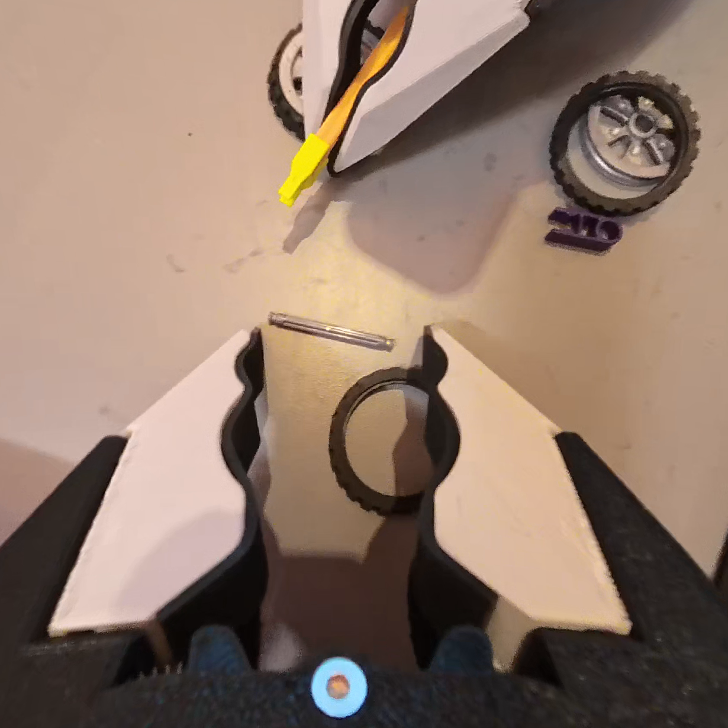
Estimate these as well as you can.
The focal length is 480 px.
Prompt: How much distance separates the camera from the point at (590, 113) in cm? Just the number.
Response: 17.0

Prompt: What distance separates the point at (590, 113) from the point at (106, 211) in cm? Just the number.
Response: 16.8

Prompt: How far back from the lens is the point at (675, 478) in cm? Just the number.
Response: 15.9

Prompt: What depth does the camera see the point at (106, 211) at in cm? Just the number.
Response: 15.8

